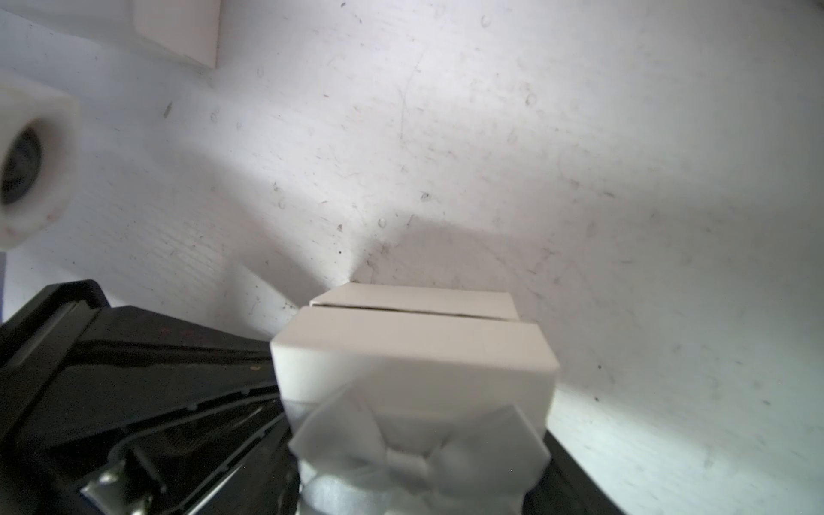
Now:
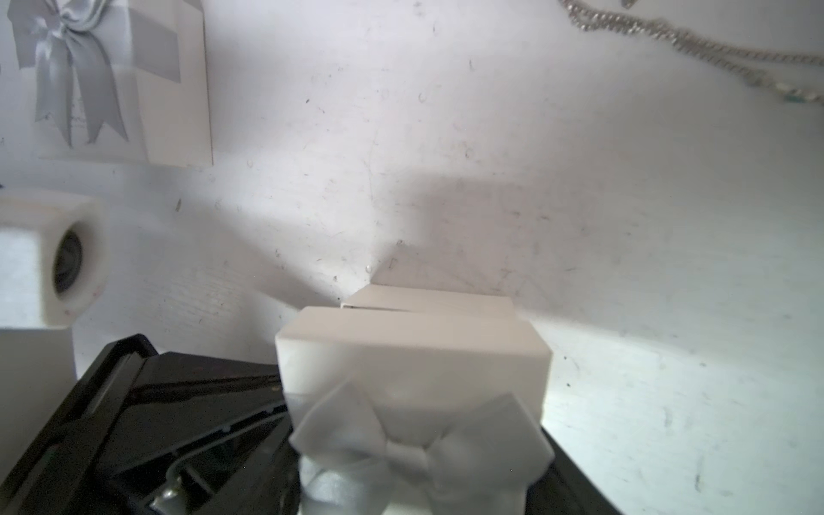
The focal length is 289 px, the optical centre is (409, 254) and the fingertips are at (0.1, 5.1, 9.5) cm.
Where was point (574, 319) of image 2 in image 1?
[619, 322]
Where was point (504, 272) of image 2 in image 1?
[545, 253]
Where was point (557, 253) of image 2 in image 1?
[615, 240]
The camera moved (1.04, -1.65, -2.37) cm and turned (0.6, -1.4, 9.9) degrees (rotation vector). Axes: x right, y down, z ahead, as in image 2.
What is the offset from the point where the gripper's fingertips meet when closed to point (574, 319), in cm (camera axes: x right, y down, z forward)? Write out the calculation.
In image 1: (619, 322)
Lens distortion: small
Without the rotation = (619, 322) rotated by (-0.6, 1.4, -9.9) degrees = (639, 288)
Parallax in x = 639 − 574 = 65 px
Pixels from centre = 639 − 409 = 230 px
Depth = (focal length × move right − pixels from centre × move ahead) ÷ parallax = (289 × 1.04 − 230 × (-2.37)) ÷ 65 = (300.56 − (-545.1)) ÷ 65 = 845.66 ÷ 65 = 13.0 cm
Right of the camera = (x − centre x) × depth ÷ focal length = (574 − 409) × 13.0 ÷ 289 = 7.4 cm
Down from the camera = (y − centre y) × depth ÷ focal length = (319 − 254) × 13.0 ÷ 289 = 2.9 cm
From the fingertips = (right, down, depth) − fingertips = (7.4, 2.9, 13.0) − (0.1, 5.1, 9.5) = (7.3, -2.2, 3.5) cm
Would closing now pinch that exact spot? no
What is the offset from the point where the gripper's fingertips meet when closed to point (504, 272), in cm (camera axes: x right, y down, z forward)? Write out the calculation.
In image 1: (545, 253)
Lens distortion: small
Without the rotation = (545, 253) rotated by (-0.6, 1.4, -9.9) degrees = (552, 232)
Parallax in x = 552 − 504 = 48 px
Pixels from centre = 552 − 409 = 143 px
Depth = (focal length × move right − pixels from centre × move ahead) ÷ parallax = (289 × 1.04 − 143 × (-2.37)) ÷ 48 = (300.56 − (-338.91)) ÷ 48 = 639.47 ÷ 48 = 13.3 cm
Right of the camera = (x − centre x) × depth ÷ focal length = (504 − 409) × 13.3 ÷ 289 = 4.4 cm
Down from the camera = (y − centre y) × depth ÷ focal length = (272 − 254) × 13.3 ÷ 289 = 0.8 cm
From the fingertips = (right, down, depth) − fingertips = (4.4, 0.8, 13.3) − (0.1, 5.1, 9.5) = (4.3, -4.3, 3.8) cm
Would closing now pinch that exact spot? no
